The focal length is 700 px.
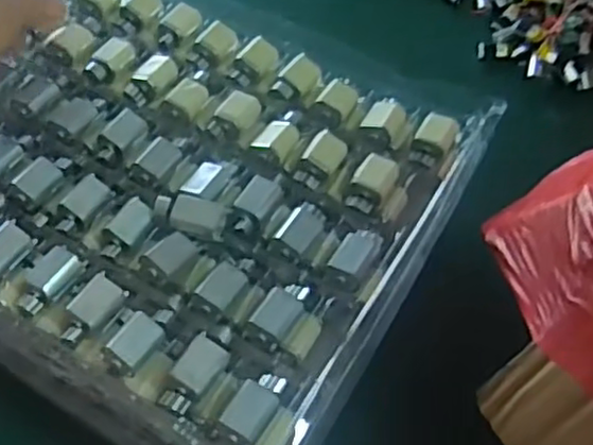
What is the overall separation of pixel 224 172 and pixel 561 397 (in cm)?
19.8

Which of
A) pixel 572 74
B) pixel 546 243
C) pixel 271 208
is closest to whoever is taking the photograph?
pixel 546 243

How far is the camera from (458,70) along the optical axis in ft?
1.980

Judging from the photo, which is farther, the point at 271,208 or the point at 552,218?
the point at 271,208

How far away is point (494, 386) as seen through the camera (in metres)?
0.334

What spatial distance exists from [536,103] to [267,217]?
297mm

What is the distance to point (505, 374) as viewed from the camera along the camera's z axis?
33.0 cm

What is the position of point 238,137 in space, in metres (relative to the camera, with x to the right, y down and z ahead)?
(-0.035, -0.050, 0.415)

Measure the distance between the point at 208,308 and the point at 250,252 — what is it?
47mm

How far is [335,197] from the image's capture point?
0.401m

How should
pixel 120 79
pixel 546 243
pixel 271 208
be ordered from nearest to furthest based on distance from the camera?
pixel 546 243 → pixel 271 208 → pixel 120 79

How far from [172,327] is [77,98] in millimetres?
168

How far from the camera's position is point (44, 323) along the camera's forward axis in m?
0.331

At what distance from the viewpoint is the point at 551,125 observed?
0.569 meters

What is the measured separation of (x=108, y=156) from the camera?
0.391m

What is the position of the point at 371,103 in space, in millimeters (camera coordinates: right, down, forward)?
(45, -73, 444)

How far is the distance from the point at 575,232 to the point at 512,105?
284mm

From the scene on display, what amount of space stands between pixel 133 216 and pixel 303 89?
0.143 metres

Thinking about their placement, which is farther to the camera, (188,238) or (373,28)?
(373,28)

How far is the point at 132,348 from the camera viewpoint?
31.8 centimetres

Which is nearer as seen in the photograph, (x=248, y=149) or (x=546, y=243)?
(x=546, y=243)

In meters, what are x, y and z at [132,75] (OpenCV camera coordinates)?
(-0.103, -0.092, 0.432)

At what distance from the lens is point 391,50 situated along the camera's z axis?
2.019 ft
